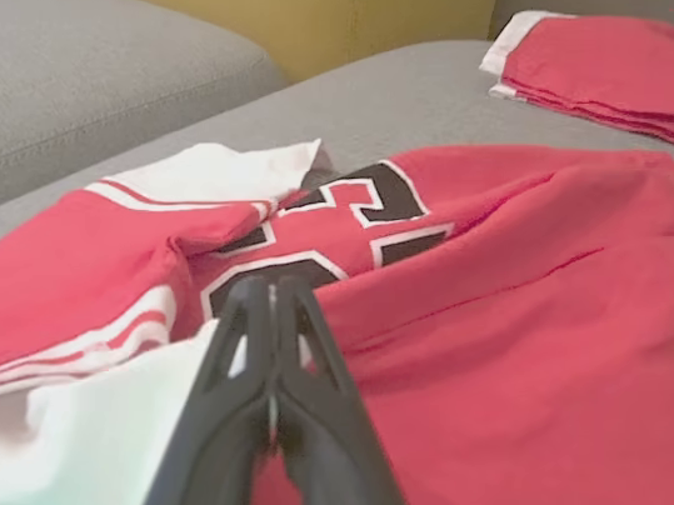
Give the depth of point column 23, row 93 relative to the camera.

45.5 centimetres

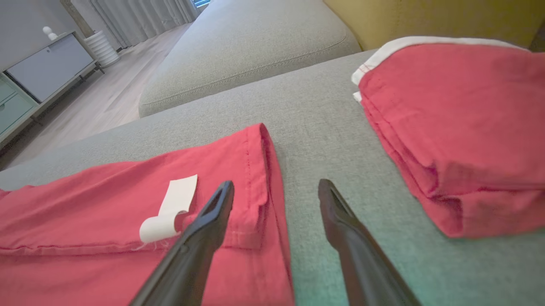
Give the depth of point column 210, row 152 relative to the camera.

17.7 centimetres

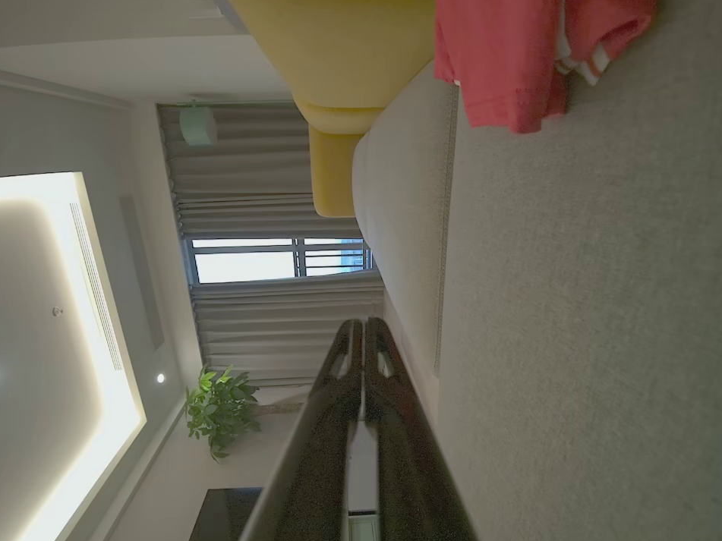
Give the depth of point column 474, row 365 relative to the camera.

29.6 centimetres

